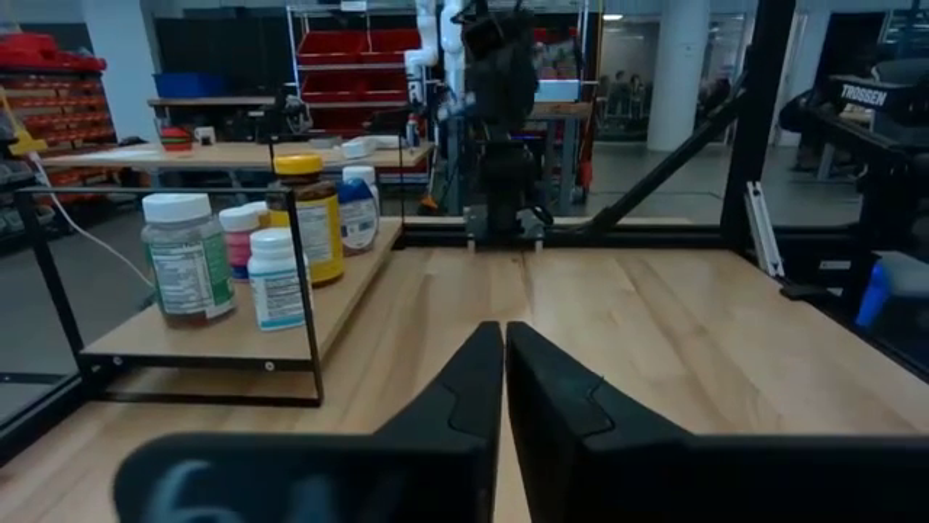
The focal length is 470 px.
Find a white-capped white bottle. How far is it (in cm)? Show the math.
Position in the image: (272, 262)
Endpoints: (266, 230), (282, 327)
Apparent size = sqrt((282 - 266)^2 + (327 - 230)^2) = 98 px
Physical size: about 8.7 cm
Distance from the camera = focal length * physical size / apparent size = 470 * 8.7 / 98 = 41.7 cm
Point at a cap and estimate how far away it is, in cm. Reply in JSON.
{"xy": [169, 208], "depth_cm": 38.5}
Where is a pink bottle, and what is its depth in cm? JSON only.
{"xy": [240, 217], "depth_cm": 49.1}
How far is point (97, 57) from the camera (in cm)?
403.5
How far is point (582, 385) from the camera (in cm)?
7.4
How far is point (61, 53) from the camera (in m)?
3.715
